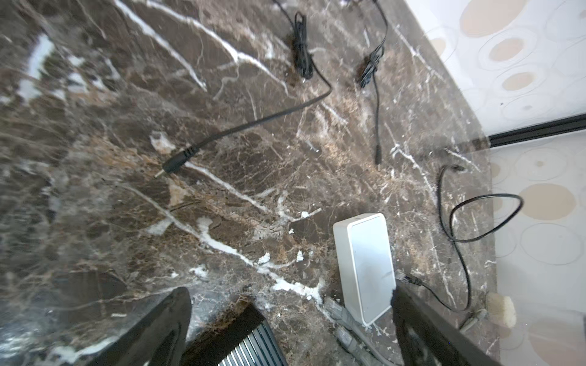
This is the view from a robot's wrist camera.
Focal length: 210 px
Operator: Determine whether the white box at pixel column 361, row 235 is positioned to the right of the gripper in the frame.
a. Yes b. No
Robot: a.
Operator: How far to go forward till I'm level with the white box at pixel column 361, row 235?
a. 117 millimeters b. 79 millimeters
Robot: a.
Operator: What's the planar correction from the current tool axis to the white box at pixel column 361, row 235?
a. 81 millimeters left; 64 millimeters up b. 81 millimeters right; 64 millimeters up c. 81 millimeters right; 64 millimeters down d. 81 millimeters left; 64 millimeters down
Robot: c.
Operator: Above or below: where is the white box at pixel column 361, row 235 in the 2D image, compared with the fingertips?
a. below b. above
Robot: b.
